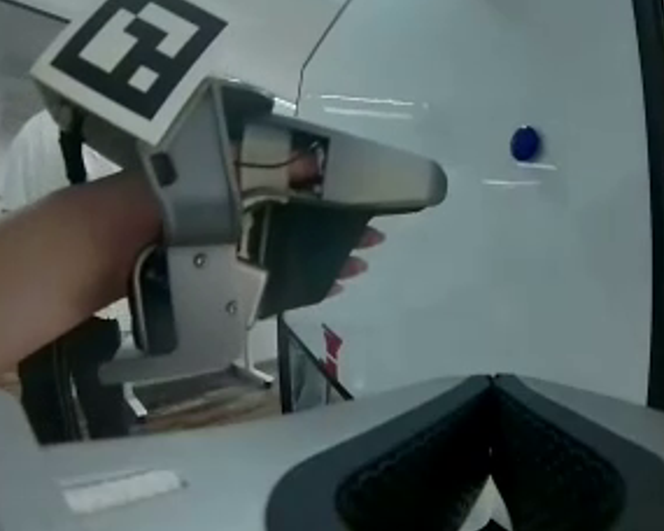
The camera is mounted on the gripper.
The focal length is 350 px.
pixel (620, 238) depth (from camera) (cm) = 16.9
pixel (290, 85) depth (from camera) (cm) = 302.8
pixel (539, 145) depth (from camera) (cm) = 23.1
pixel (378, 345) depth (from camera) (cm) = 53.2
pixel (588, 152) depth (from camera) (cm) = 18.7
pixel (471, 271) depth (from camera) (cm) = 32.0
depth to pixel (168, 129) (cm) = 12.2
